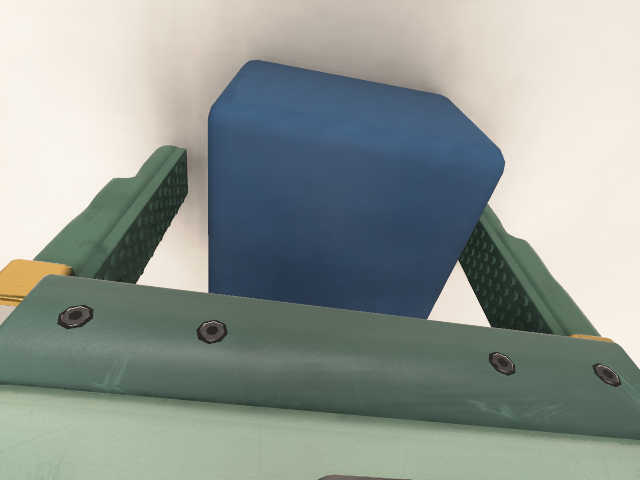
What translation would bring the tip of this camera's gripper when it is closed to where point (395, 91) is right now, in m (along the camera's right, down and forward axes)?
(0.024, -0.032, -0.025)

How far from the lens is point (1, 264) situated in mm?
191

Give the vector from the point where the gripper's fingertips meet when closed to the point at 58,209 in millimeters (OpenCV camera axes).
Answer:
(-125, 5, 20)

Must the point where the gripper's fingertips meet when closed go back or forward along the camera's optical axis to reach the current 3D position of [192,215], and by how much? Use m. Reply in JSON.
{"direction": "forward", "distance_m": 0.022}

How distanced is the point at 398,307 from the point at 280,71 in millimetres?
88

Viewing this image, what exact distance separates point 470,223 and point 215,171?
0.073m

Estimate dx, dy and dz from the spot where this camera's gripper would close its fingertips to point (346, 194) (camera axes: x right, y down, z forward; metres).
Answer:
(0.005, 0.007, -0.052)

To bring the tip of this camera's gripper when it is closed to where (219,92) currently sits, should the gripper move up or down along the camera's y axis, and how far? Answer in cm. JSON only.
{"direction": "up", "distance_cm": 3.7}

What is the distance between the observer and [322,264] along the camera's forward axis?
0.374 ft

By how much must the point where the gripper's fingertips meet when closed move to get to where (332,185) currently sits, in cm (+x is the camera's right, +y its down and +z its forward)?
(0.1, 0.5, -5.4)

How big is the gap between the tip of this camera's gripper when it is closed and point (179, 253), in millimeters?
87

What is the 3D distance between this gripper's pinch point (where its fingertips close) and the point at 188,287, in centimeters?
10.1

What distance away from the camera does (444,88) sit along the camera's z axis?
14.0 centimetres

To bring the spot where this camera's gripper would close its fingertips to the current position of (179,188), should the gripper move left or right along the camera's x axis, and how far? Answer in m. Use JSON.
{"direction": "left", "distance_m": 0.054}

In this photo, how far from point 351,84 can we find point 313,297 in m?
0.073

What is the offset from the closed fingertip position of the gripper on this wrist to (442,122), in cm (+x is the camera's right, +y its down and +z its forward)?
(3.3, -1.5, -4.6)

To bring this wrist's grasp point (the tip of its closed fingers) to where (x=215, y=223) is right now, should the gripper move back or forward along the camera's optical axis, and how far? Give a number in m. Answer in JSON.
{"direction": "back", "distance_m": 0.046}

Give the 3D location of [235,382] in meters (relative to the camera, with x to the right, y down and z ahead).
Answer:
(-0.012, 0.021, 0.053)

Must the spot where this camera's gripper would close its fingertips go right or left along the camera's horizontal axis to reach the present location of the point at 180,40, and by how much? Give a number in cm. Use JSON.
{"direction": "left", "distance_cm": 5.2}

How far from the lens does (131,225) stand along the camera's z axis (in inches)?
3.84
